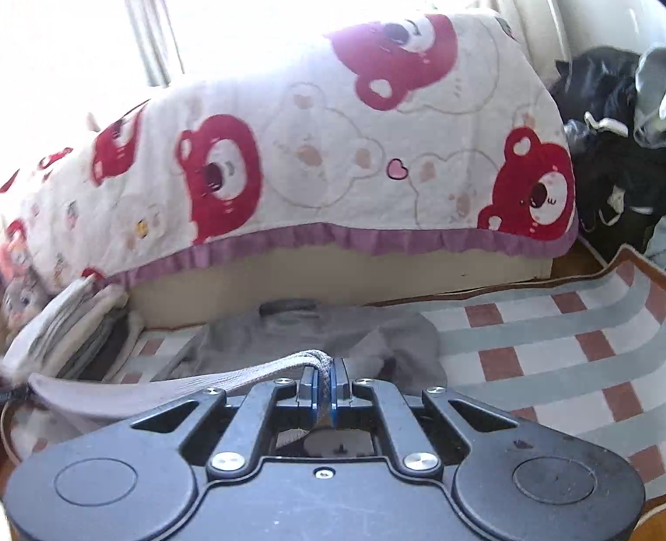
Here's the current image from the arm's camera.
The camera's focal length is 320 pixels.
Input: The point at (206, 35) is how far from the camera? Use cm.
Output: 185.3 centimeters
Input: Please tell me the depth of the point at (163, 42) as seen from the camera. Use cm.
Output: 190.4 centimeters
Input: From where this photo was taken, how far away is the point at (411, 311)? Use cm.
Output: 67.6 centimeters
